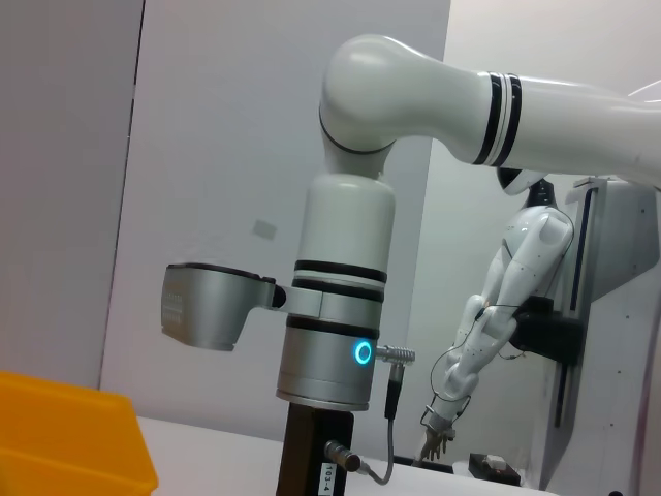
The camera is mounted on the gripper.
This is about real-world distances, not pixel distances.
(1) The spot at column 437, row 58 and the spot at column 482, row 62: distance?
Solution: roughly 2144 mm
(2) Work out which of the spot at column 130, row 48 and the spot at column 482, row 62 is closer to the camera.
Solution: the spot at column 130, row 48
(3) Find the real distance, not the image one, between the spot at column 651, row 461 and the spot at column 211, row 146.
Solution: roughly 2411 mm
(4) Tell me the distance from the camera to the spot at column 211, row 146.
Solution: roughly 834 mm
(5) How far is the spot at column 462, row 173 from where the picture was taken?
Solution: roughly 2662 mm
